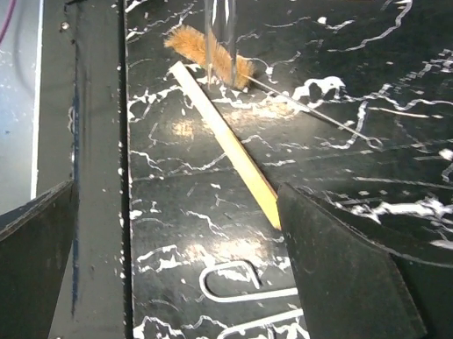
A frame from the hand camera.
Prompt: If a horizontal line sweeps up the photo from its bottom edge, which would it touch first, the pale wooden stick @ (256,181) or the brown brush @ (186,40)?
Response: the pale wooden stick

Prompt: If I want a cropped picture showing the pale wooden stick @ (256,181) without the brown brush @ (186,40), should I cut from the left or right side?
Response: left

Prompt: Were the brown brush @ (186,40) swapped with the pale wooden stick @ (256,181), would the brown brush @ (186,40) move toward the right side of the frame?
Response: yes

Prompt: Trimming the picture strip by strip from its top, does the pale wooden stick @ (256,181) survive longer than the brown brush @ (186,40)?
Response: yes

